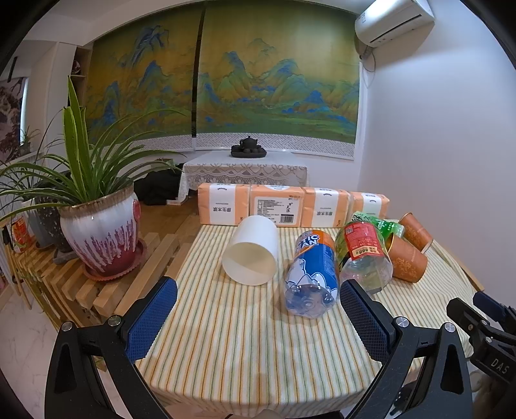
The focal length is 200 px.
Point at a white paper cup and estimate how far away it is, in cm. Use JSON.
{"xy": [253, 253], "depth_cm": 25.5}
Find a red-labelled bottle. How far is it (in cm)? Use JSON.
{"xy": [363, 255], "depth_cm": 22.8}
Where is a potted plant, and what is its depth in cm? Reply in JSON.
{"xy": [100, 235], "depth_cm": 22.3}
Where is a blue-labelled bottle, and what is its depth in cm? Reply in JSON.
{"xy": [313, 274], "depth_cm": 20.6}
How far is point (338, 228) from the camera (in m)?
0.451
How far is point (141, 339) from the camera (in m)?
0.060
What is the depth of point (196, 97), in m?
1.472
